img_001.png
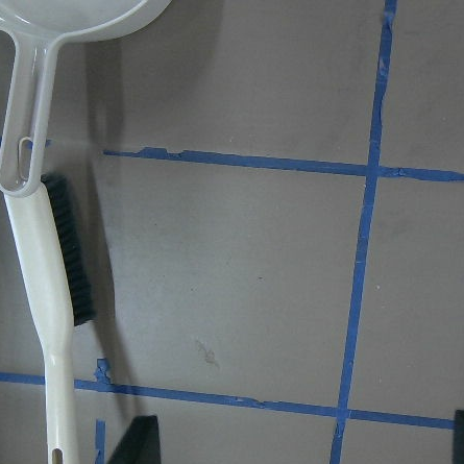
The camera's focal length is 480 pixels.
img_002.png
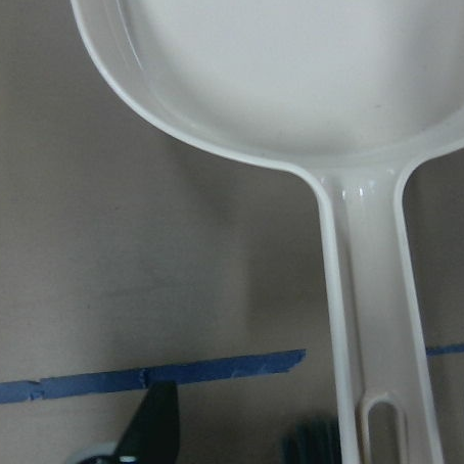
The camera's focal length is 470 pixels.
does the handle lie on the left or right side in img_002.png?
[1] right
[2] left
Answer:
1
